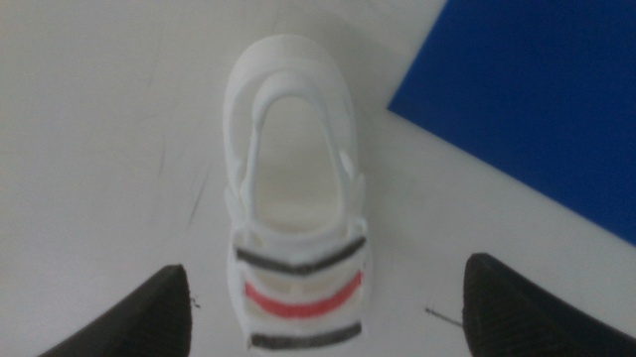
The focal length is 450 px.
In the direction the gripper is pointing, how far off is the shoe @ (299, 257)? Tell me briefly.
Something like 0.041 m.
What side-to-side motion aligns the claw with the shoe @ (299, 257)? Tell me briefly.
Something like 0.012 m to the left.
